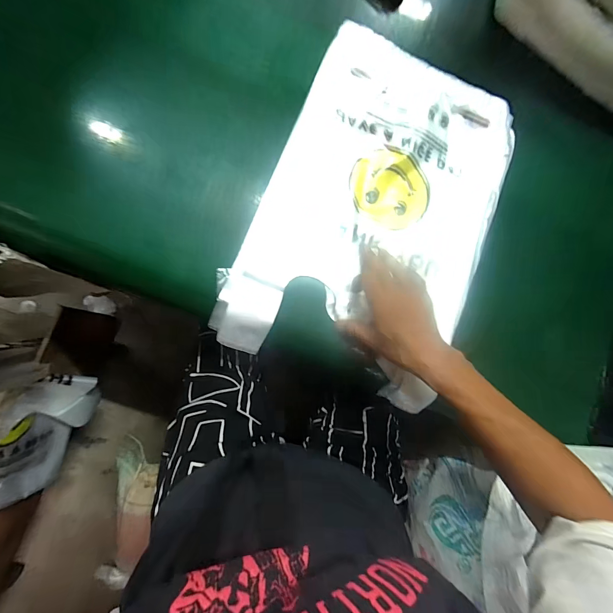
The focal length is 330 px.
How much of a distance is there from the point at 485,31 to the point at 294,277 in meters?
0.552

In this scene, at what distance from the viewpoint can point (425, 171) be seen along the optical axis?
18.48 inches

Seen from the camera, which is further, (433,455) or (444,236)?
(433,455)

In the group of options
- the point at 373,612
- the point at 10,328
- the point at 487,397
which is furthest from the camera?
the point at 10,328

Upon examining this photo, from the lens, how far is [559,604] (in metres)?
0.223

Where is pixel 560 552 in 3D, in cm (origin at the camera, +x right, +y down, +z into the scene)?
(20.4, 19.8, 26.4)

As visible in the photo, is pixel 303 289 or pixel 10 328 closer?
pixel 303 289

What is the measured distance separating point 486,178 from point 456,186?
0.049 metres

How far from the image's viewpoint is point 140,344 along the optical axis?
97.2 cm

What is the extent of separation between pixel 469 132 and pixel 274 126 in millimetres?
284

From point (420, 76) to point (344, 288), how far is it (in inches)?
12.67

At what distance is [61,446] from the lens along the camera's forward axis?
706 mm

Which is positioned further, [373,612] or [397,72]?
[397,72]

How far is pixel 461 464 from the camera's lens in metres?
0.641

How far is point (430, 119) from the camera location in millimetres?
467

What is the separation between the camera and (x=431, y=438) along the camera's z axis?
67.8 centimetres

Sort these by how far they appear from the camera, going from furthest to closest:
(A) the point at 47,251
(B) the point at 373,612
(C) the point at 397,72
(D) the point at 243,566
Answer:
1. (C) the point at 397,72
2. (A) the point at 47,251
3. (D) the point at 243,566
4. (B) the point at 373,612

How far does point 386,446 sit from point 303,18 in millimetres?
638

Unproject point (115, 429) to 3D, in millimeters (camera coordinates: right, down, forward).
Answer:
(-559, 358, 958)

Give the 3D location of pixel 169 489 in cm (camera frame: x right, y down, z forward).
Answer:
(-18.7, 25.0, 44.8)

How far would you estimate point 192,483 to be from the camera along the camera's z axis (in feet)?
1.377

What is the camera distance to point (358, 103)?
0.455m

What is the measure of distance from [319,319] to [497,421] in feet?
0.737
